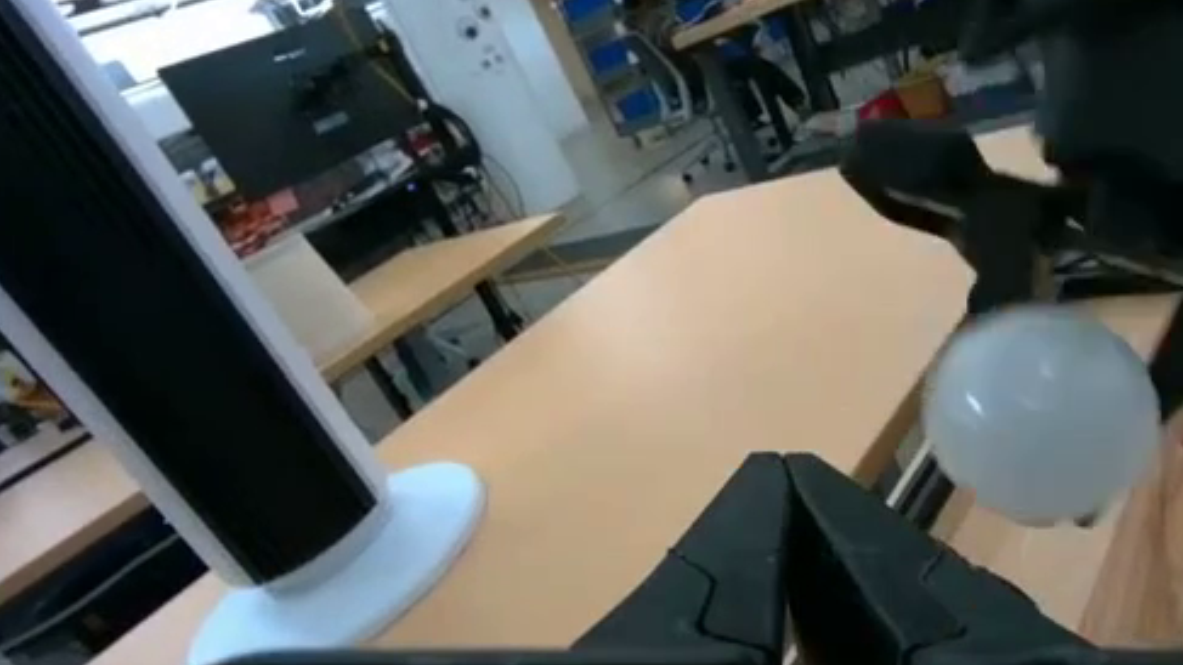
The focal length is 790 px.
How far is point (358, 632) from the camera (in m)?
0.621
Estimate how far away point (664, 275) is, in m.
1.151
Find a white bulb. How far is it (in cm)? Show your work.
Pixel: (1040, 423)
Endpoints: (978, 498), (1105, 329)
Apparent size = sqrt((1105 - 978)^2 + (498 - 329)^2) = 211 px
Real size: about 6.2 cm
Distance from the camera = focal length * real size / apparent size = 790 * 6.2 / 211 = 23.2 cm
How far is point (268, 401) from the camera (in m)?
0.655
